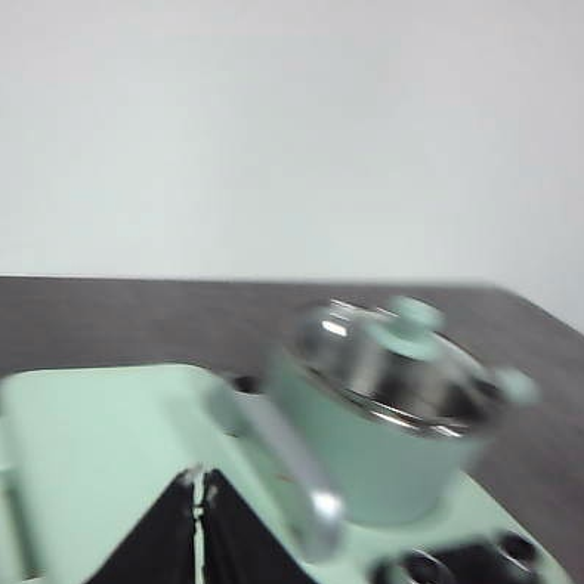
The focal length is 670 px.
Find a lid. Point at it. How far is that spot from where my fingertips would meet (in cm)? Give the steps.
Where the fingertips would meet: pixel (204, 493), depth ≈ 12.3 cm
Lid: pixel (386, 361), depth ≈ 47.0 cm
Ahead = object depth - fingertip depth = 47.0 - 12.3 = 34.7 cm
Right of the fingertips ≈ 13.0 cm
Down from the fingertips ≈ -0.9 cm
Total distance = sqrt(ahead^2 + right^2 + down^2) = sqrt(34.7^2 + 13.0^2 + (-0.9)^2) = 37.1 cm
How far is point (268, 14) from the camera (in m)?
0.74
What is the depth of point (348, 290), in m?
0.97
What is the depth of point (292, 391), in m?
0.45
